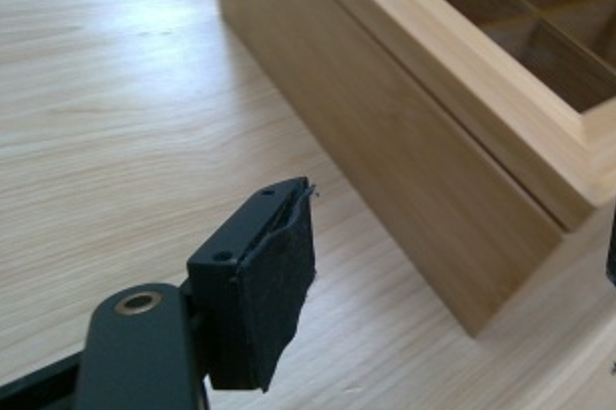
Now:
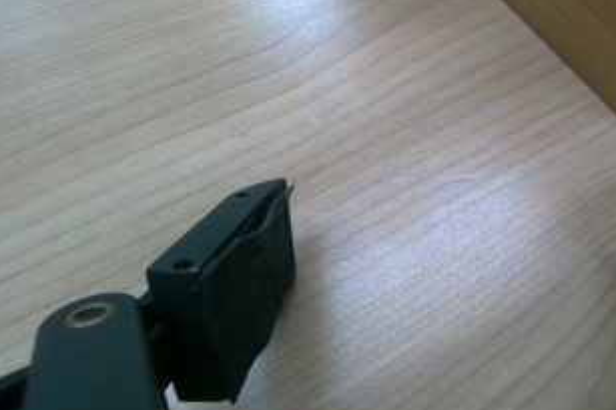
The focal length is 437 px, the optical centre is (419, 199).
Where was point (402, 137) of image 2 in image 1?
[302, 353]
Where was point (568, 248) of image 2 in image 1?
out of view
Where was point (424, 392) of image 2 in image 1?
out of view
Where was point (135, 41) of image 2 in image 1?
[54, 259]
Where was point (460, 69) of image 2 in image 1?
[349, 288]
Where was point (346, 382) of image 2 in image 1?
out of view
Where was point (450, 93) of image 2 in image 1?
[341, 310]
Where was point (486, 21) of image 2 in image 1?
[369, 243]
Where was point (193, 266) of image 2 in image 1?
on the gripper
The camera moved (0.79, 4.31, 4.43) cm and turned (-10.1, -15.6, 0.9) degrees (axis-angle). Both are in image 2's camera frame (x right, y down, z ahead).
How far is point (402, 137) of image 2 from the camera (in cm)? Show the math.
In image 1: (302, 353)
Lens distortion: small
Corrected for the turn = (302, 353) rotated by (10.1, 15.6, -0.9) degrees = (428, 268)
Shift in y = 268 - 137 = 131 px
Pixels from centre = 268 - 199 = 69 px
Depth = (focal length * move down - pixels from centre * move ahead) / shift = (437 * 4.31 - 69 * 4.43) / 131 = (1883.47 - 305.67) / 131 = 1577.8 / 131 = 12.0 cm
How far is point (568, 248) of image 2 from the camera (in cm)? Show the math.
In image 1: out of view, so can't triangulate
Estimated depth: about 10.7 cm
